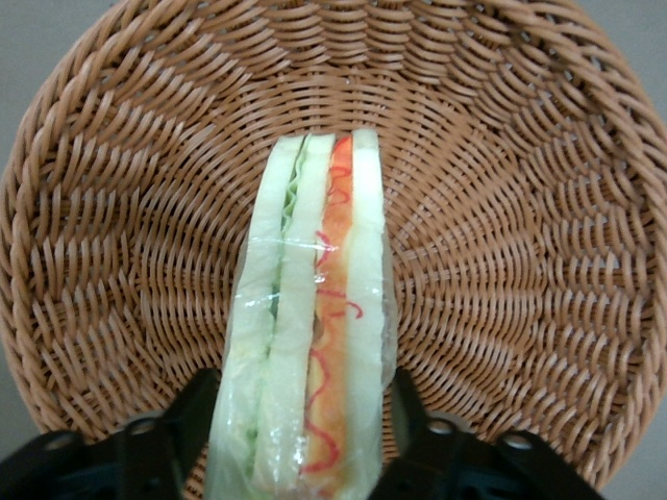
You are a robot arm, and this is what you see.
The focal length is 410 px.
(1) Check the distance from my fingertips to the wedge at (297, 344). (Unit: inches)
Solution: 1.9
